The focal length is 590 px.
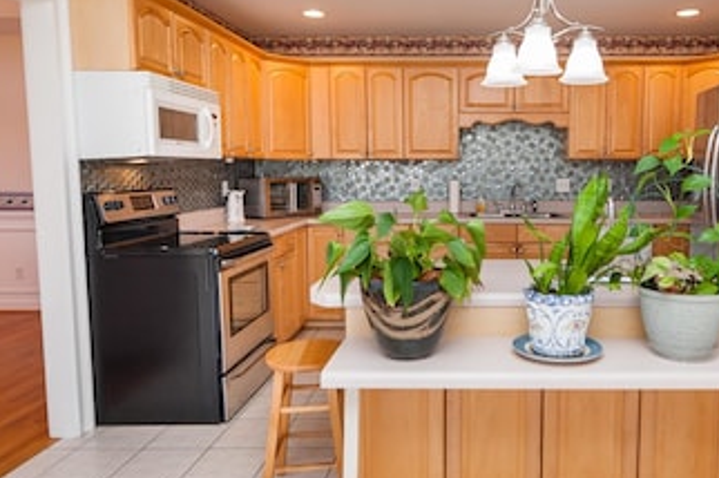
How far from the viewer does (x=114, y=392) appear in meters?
3.22

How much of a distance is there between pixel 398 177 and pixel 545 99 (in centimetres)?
145

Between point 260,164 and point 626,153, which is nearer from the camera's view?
point 626,153

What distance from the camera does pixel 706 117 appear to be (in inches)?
133

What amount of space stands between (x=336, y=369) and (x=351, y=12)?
328cm

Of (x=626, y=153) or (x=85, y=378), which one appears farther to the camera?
(x=626, y=153)

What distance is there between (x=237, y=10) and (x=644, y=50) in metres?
3.27

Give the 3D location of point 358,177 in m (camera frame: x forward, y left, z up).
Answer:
(5.33, -0.03, 0.56)

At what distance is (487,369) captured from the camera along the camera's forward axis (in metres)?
1.50

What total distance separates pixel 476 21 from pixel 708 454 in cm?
351

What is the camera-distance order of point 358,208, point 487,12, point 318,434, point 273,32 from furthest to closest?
point 273,32, point 487,12, point 318,434, point 358,208

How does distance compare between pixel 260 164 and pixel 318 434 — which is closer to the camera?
pixel 318 434

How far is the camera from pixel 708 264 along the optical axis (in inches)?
59.0

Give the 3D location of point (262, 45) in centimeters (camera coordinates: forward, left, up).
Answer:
(524, 79, 168)

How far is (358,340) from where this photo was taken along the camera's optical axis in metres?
1.84

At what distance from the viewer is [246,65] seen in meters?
4.32

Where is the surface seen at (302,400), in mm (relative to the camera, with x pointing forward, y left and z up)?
(3381, 278, -881)

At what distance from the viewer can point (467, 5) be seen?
12.8ft

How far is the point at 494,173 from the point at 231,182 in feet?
7.23

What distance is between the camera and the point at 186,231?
4.05 metres

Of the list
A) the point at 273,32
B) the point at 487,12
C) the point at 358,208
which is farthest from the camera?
the point at 273,32

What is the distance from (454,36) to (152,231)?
286cm

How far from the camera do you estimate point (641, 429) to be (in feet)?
5.71
